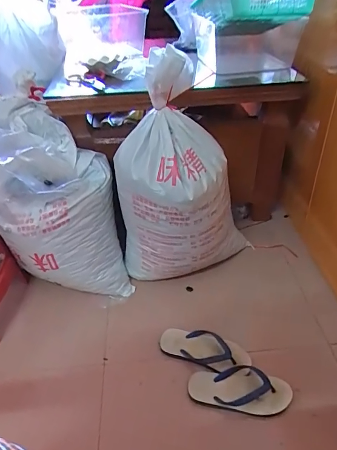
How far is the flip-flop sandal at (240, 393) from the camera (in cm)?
85.4
